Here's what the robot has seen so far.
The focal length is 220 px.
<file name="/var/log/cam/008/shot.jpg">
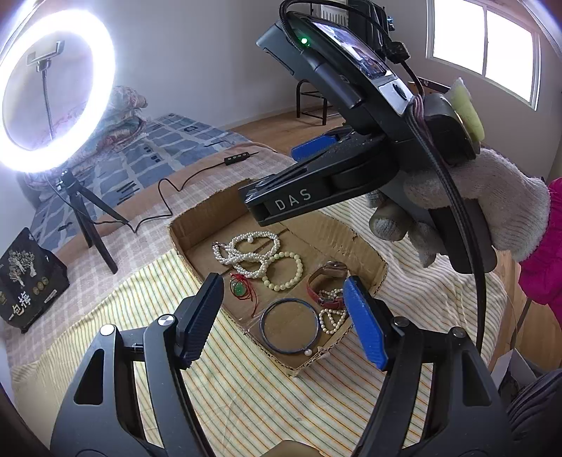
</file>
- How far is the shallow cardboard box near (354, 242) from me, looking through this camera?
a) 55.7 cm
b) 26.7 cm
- b
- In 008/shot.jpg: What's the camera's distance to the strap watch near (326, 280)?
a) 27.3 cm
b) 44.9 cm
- a
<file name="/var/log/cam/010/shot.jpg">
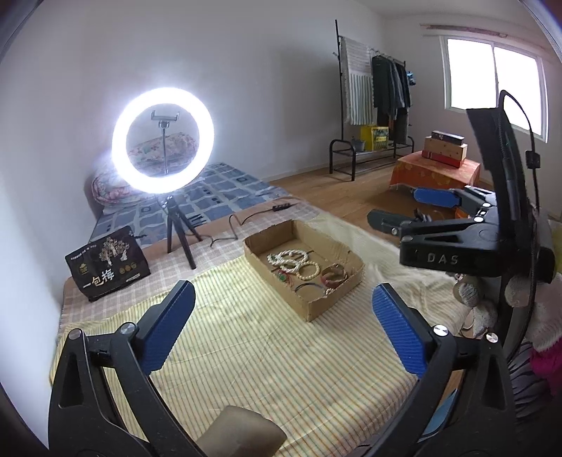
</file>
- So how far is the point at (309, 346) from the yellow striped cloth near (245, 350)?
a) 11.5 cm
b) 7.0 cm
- a
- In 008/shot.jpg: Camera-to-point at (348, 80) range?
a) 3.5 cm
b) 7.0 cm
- b
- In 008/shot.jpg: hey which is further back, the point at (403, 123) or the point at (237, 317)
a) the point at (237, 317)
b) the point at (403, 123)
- a
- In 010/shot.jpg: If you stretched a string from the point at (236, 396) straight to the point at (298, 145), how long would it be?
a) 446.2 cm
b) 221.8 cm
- b
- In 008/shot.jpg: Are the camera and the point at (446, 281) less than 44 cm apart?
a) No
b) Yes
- b
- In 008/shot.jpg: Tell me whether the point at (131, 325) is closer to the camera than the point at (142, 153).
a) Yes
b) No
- a
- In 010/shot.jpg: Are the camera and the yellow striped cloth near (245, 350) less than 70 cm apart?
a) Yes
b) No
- a
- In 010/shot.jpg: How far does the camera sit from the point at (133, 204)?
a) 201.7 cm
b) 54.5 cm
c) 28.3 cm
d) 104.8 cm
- d
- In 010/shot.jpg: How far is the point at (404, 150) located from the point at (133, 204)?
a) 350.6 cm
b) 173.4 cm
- a
